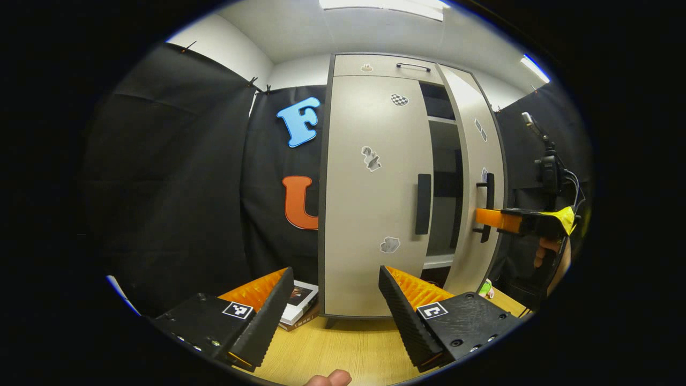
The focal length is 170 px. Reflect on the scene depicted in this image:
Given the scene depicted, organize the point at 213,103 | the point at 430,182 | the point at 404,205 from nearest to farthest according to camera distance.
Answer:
the point at 430,182 < the point at 404,205 < the point at 213,103

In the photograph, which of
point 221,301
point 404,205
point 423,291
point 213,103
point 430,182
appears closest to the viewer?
point 221,301

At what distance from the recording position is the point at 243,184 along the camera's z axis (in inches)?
29.55

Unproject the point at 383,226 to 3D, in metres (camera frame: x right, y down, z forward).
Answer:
(0.087, 0.073, 0.344)

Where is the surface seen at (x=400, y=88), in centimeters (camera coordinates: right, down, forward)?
(14.8, -31.2, 33.9)

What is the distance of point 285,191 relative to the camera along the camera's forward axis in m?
0.793

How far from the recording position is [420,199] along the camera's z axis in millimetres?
305

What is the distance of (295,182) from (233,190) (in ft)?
0.983

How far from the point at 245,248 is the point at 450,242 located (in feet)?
3.222

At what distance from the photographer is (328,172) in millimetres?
354

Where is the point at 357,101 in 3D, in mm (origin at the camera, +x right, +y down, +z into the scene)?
(36, -253, 349)

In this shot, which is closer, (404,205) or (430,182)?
(430,182)

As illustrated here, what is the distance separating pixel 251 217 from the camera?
29.87 inches

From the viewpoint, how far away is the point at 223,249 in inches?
23.54

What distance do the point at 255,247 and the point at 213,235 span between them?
25.6 cm

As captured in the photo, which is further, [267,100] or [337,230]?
[267,100]

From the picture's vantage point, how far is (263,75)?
0.764 metres

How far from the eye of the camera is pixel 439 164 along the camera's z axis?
59.8cm

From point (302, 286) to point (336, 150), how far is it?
0.504 m

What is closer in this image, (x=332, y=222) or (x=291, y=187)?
(x=332, y=222)

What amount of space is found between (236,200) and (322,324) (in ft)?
2.246

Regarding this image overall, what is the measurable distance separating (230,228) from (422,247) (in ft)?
2.478

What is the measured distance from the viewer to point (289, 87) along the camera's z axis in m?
0.818
